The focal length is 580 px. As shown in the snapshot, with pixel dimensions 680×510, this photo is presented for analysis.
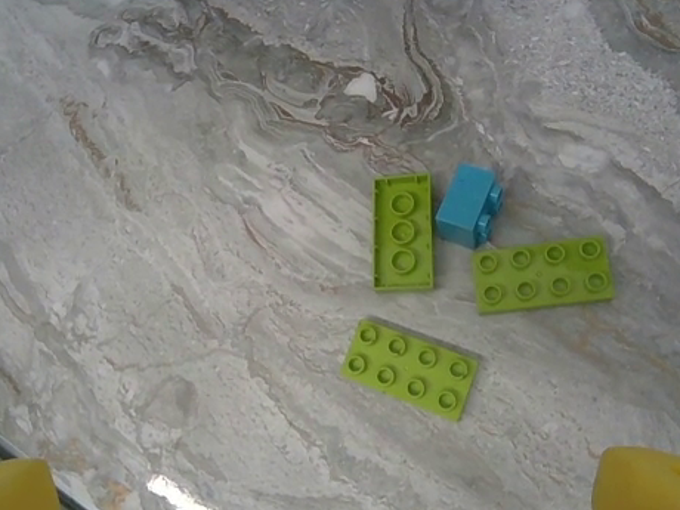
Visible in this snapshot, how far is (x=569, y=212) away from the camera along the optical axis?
30.2cm

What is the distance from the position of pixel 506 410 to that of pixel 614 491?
0.20m

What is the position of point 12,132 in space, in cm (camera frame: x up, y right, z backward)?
(9.3, -24.7, -42.4)

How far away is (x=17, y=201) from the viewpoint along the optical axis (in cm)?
40.3

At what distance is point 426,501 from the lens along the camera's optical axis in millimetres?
278

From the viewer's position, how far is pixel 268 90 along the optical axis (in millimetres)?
374

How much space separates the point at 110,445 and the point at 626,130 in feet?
1.10

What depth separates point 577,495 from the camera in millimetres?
263

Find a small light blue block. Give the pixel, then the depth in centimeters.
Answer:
(467, 203), 28.4 centimeters

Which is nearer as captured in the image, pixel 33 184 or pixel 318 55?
pixel 318 55

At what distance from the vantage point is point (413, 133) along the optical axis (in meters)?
0.34

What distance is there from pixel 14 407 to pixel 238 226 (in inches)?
7.24

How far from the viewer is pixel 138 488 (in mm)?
318

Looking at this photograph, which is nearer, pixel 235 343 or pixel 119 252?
pixel 235 343

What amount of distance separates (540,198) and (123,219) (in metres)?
0.26

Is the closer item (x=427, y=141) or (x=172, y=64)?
(x=427, y=141)

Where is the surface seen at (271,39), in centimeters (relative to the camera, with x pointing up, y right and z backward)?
(14.4, -4.6, -38.5)

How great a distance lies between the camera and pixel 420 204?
0.31 m
